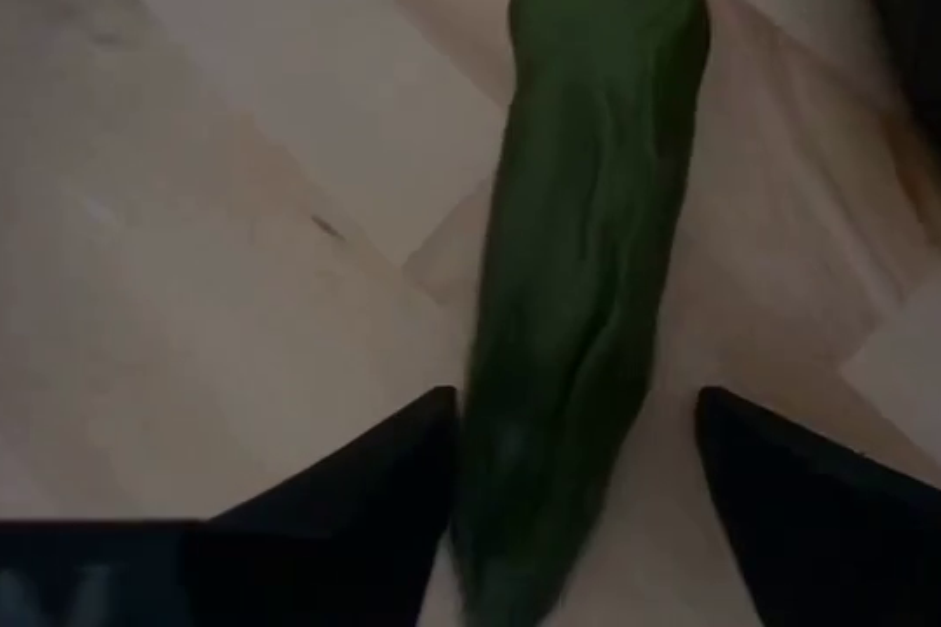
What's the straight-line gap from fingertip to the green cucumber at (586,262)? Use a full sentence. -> The green cucumber at (586,262) sits 33 mm from the gripper's fingertips.
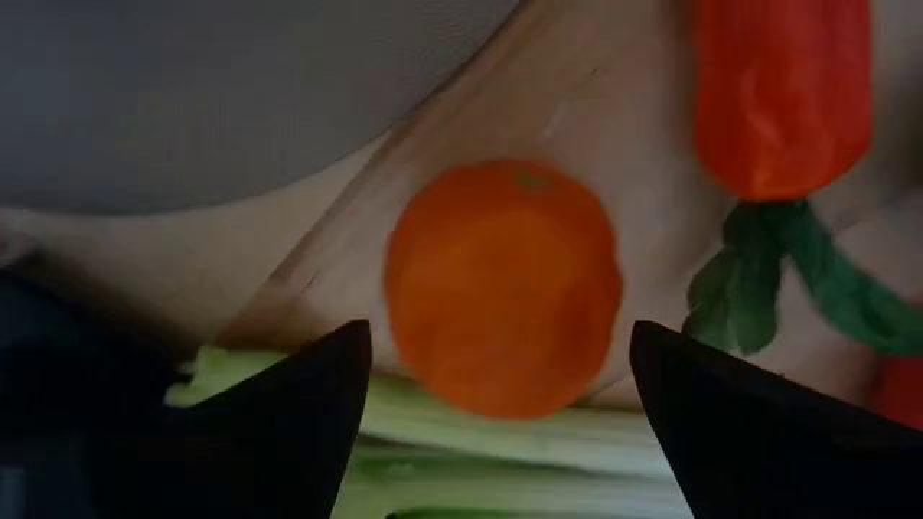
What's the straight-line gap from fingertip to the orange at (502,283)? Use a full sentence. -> The orange at (502,283) sits 15 mm from the gripper's fingertips.
